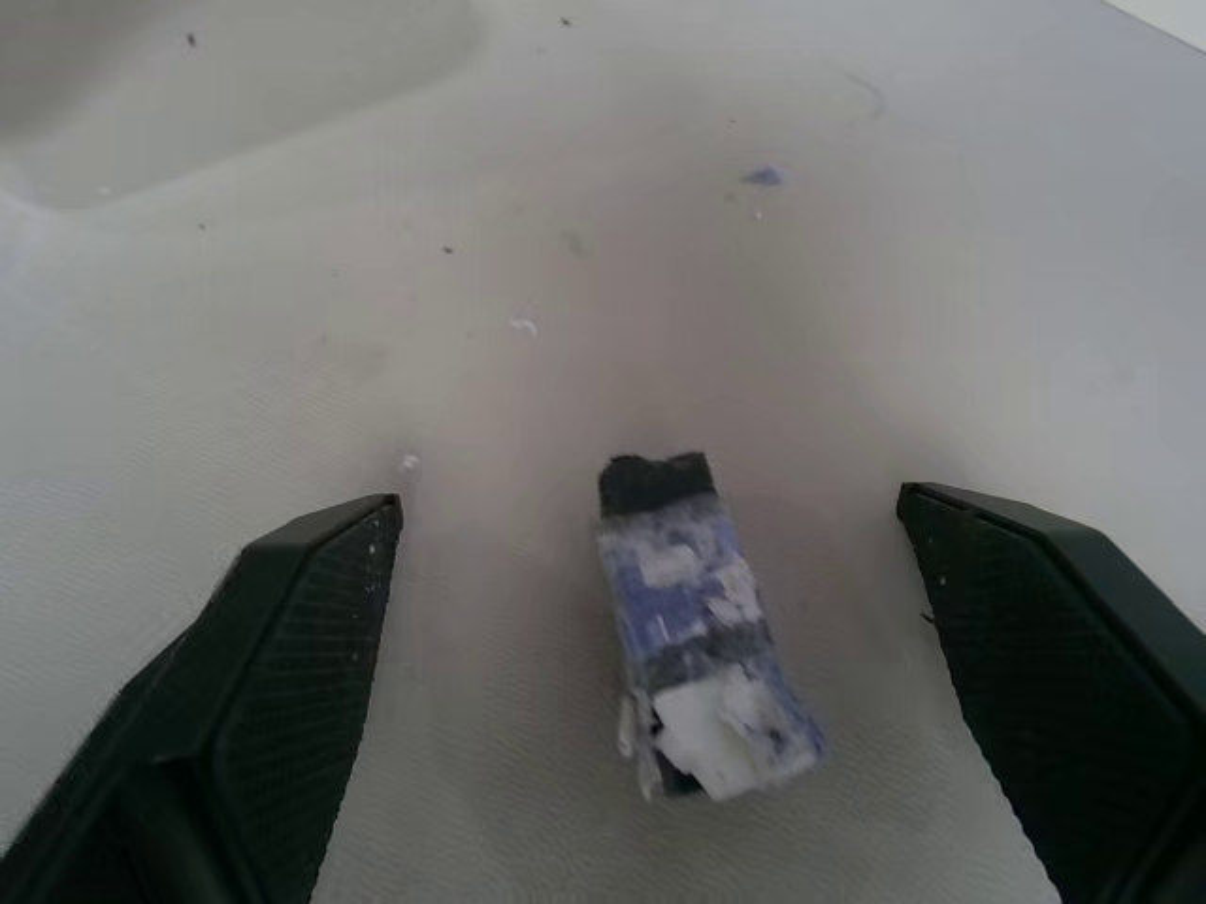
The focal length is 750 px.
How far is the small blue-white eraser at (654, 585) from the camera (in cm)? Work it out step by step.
Physical size ≈ 4.0 cm
Endpoints: (604, 466), (742, 793)
Size in pixels = √((742 − 604)² + (793 − 466)²) = 355 px
Depth = focal length × physical size / size in pixels = 750 × 4.0 / 355 = 8.5 cm
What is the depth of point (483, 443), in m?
0.110
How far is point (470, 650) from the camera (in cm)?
9.5
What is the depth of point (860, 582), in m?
0.100
